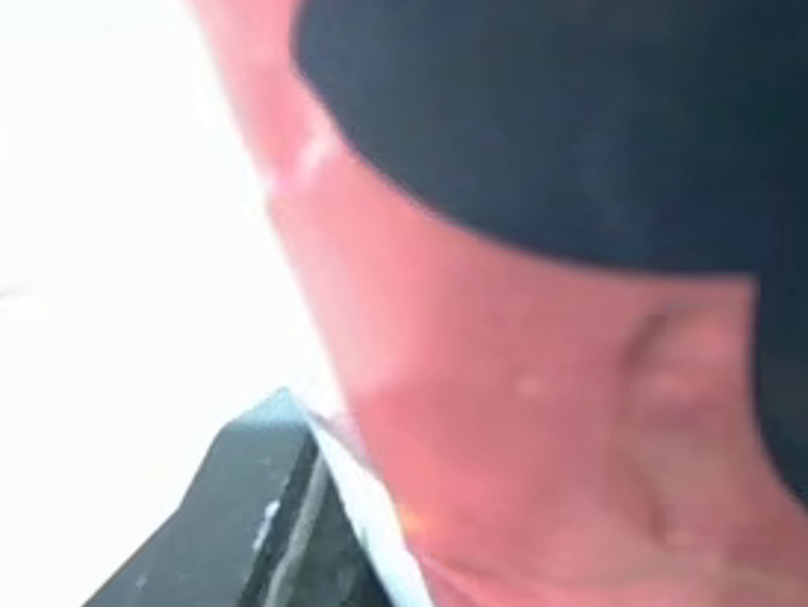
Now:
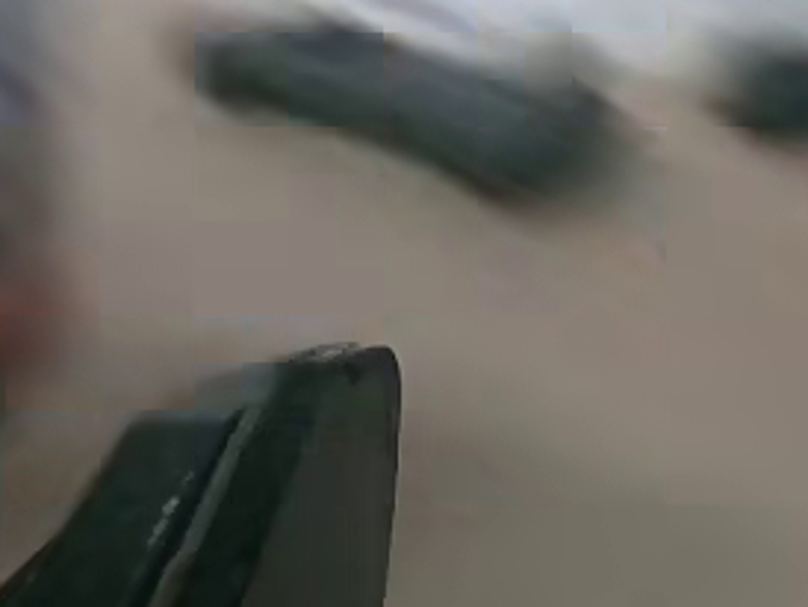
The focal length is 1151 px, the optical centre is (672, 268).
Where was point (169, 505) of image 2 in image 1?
on the gripper
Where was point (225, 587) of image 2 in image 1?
on the gripper
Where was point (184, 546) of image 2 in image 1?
on the gripper
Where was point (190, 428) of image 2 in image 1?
on the gripper
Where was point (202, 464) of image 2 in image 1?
on the gripper
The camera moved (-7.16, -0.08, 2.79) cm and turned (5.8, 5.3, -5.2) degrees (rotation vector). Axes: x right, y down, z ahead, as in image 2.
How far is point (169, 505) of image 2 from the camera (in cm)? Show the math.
Match in image 1: it moves with the camera, so can't triangulate
Depth ≈ 6.5 cm
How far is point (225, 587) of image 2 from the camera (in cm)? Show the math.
Match in image 1: it moves with the camera, so can't triangulate
Depth ≈ 6.1 cm
